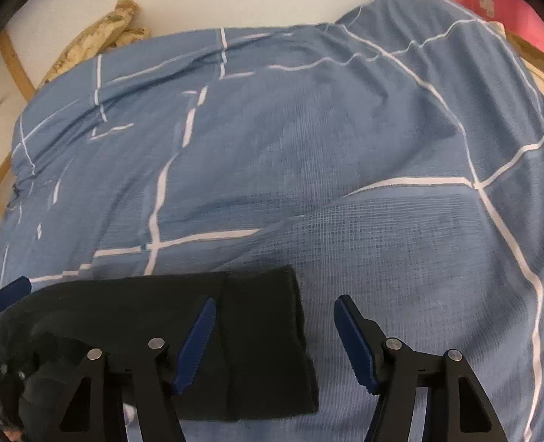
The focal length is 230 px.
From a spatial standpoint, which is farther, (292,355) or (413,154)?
(413,154)

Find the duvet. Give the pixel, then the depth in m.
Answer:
[309, 147], 0.196 m

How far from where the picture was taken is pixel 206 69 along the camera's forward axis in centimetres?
41.1

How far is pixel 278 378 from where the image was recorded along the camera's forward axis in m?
0.097

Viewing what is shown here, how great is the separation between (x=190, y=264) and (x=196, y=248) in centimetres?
1.3

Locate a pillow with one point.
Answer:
(97, 40)

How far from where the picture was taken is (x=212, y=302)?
0.333ft

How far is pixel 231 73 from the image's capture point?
33.5 centimetres

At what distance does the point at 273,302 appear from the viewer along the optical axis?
120 millimetres

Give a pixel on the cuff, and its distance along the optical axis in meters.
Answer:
[268, 333], 0.111 meters

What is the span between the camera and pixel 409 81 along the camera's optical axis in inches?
8.67

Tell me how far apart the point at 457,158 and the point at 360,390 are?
7.72 inches

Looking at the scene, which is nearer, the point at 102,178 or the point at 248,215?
the point at 248,215

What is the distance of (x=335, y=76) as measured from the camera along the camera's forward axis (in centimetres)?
25.6

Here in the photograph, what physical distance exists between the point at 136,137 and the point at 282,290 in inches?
11.65

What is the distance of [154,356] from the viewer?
5.9 centimetres

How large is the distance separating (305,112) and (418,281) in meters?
0.193

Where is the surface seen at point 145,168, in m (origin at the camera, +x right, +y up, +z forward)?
(-0.145, 0.062, 0.230)

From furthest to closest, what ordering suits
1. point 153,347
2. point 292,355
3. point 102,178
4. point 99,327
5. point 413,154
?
point 102,178
point 413,154
point 99,327
point 292,355
point 153,347

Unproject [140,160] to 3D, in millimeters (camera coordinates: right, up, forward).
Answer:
(-161, 77, 240)
